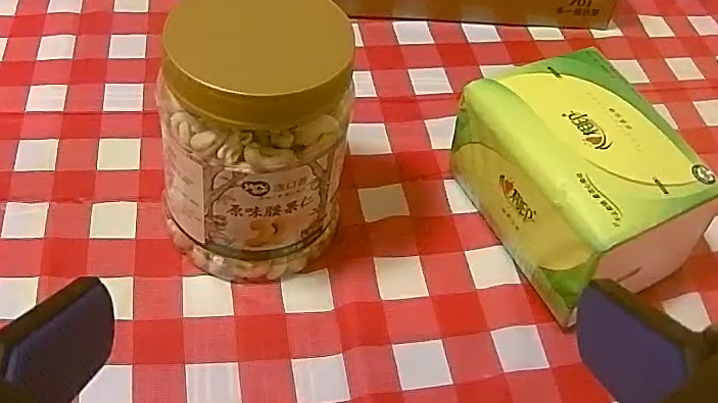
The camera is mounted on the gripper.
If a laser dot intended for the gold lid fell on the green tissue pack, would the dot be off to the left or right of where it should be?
Right
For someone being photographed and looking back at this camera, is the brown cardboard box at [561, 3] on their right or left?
Left
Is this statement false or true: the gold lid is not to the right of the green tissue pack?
True
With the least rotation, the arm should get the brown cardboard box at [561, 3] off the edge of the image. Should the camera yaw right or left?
Left
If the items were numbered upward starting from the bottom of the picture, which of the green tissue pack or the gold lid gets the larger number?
The gold lid
